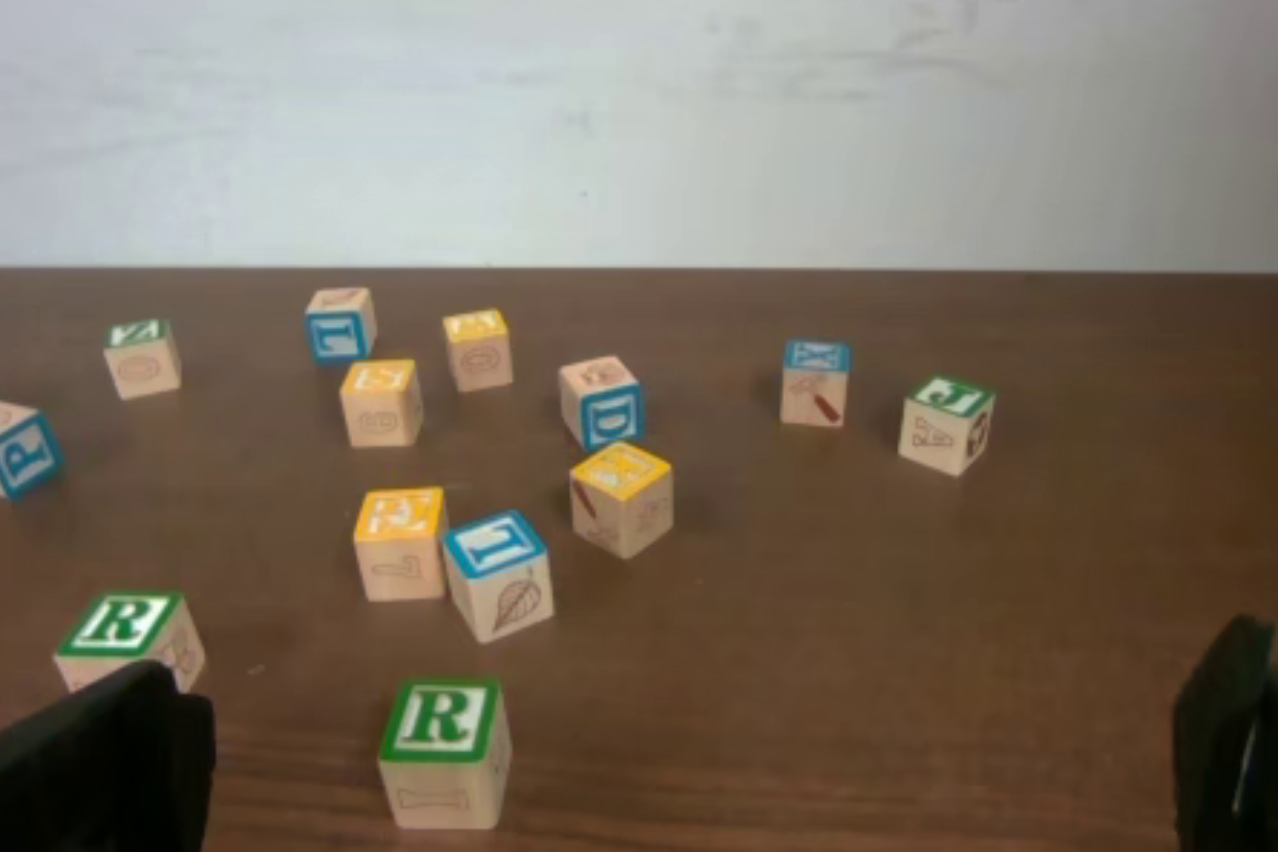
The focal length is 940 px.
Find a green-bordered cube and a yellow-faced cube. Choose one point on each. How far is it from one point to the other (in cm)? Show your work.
Green-bordered cube: pixel (447, 726), depth ~ 26.6 cm
Yellow-faced cube: pixel (620, 485), depth ~ 36.7 cm
Gap in the image plane ~ 7.4 cm
Depth gap = 36.7 - 26.6 = 10.1 cm
Straight-line distance = sqrt(gap in the image plane**2 + depth gap**2) = sqrt(7.4**2 + 10.1**2) = 12.5 cm
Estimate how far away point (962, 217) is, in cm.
60.6
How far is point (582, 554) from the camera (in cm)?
37.8
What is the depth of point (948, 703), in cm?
30.8
